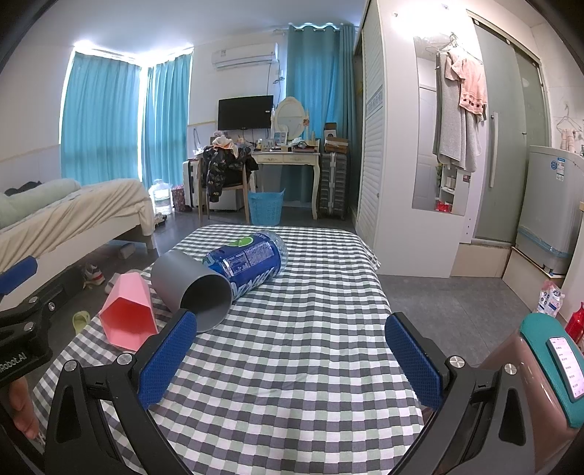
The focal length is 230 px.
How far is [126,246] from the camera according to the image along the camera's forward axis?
1485 millimetres

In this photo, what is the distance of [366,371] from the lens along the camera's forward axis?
0.177m

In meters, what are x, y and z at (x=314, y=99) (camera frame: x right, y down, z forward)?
(0.267, -1.652, 2.357)

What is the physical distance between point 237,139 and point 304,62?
1329mm

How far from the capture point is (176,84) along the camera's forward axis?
8.306 ft

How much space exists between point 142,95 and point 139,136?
0.738m

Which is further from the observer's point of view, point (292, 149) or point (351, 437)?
point (292, 149)

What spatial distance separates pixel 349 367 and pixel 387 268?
1260 mm

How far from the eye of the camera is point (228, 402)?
0.147 m

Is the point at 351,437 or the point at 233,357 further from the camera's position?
the point at 233,357

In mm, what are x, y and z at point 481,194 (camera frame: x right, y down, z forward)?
(1228, -292, 1074)

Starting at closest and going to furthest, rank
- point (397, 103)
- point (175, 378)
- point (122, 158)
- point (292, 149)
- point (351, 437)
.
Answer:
1. point (351, 437)
2. point (175, 378)
3. point (397, 103)
4. point (292, 149)
5. point (122, 158)

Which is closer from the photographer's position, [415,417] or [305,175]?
[415,417]

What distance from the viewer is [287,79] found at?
7.552 ft

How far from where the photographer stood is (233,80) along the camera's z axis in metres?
2.375

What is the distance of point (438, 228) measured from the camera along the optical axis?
1167mm

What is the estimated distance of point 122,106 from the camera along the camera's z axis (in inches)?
88.24

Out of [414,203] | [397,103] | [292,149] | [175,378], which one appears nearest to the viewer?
[175,378]

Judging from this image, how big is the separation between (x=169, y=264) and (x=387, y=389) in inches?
10.41

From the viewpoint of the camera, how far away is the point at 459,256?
122.1cm

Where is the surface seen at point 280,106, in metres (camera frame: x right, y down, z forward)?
(-0.130, -1.565, 2.380)

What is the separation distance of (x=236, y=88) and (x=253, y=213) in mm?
1768

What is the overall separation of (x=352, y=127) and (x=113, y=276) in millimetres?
2656
